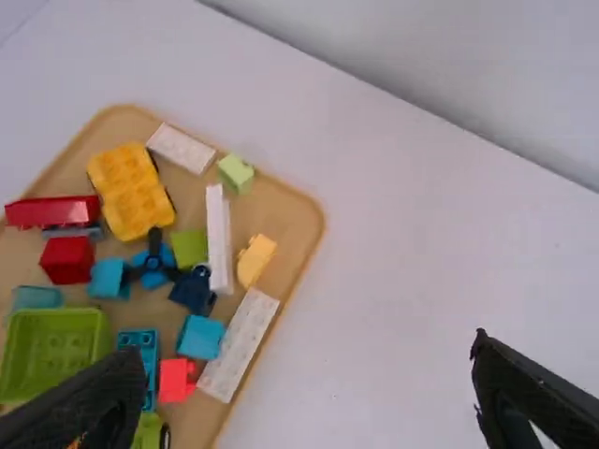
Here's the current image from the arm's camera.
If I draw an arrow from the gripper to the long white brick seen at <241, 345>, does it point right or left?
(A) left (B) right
(A)
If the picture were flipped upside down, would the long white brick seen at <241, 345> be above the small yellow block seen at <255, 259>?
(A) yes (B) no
(A)
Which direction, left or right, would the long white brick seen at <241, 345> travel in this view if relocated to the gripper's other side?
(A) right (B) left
(A)
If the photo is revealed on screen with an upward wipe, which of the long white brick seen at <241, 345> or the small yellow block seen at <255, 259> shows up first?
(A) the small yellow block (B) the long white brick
(B)
